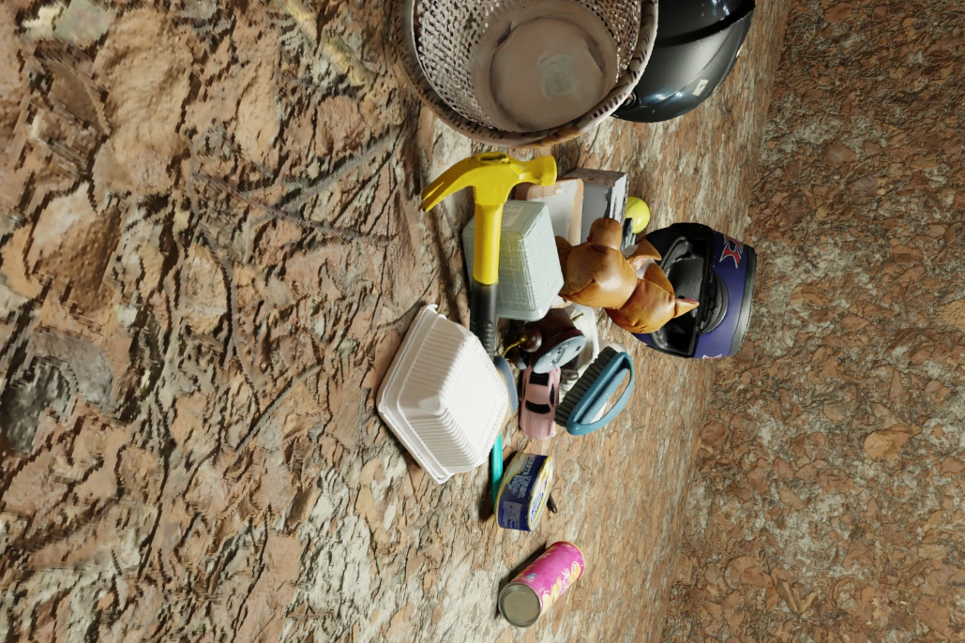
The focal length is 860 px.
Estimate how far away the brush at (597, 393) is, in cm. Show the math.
Edge pixels: (630, 356), (567, 431)
True size parallel to the image plane: about 13.7 cm
Size in the image = sqrt((630 - 567)^2 + (431 - 356)^2) = 98 px
Depth = focal length * true size / size in the image = 860 * 13.7 / 98 = 120.2 cm
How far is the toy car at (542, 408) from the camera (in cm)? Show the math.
Edge pixels: (541, 373), (537, 439)
True size parallel to the image plane: about 9.3 cm
Size in the image = sqrt((541 - 537)^2 + (439 - 373)^2) = 66 px
Depth = focal length * true size / size in the image = 860 * 9.3 / 66 = 121.2 cm
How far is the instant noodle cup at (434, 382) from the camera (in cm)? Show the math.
Edge pixels: (400, 345), (490, 450)
True size parallel to the image plane: about 14.6 cm
Size in the image = sqrt((490 - 400)^2 + (450 - 345)^2) = 138 px
Depth = focal length * true size / size in the image = 860 * 14.6 / 138 = 91.0 cm
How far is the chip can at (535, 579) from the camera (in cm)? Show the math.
Edge pixels: (504, 617), (579, 550)
True size parallel to the image plane: about 15.8 cm
Size in the image = sqrt((579 - 504)^2 + (617 - 550)^2) = 101 px
Depth = focal length * true size / size in the image = 860 * 15.8 / 101 = 134.5 cm
